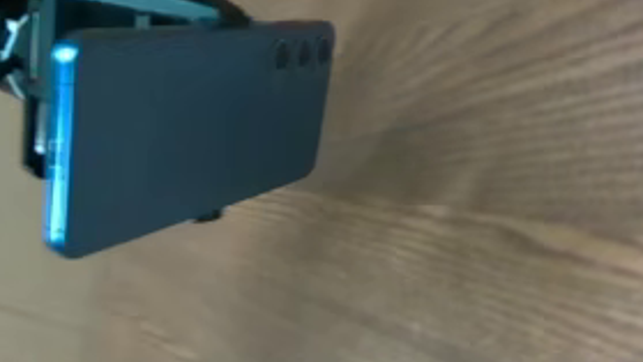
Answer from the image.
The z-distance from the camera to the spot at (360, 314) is 18.6 inches.
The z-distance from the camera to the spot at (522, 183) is 15.6 inches.
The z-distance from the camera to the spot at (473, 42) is 18.2 inches.
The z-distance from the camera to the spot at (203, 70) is 10.7 inches.
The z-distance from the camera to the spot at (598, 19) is 15.3 inches.
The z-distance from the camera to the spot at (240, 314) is 23.6 inches.
